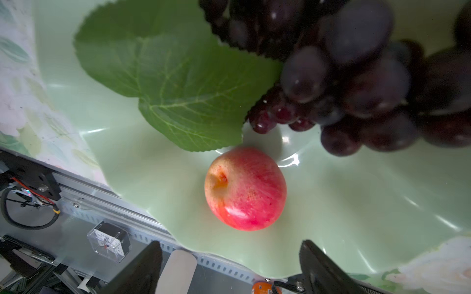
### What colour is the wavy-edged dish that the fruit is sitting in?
Pale green

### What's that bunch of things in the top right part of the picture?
It's a bunch of dark purple grapes.

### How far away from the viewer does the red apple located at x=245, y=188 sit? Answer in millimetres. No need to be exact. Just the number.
107

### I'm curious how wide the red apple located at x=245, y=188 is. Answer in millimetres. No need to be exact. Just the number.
57

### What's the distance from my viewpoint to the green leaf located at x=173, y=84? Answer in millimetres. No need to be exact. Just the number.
68

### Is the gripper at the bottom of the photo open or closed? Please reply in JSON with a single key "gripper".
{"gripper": "open"}

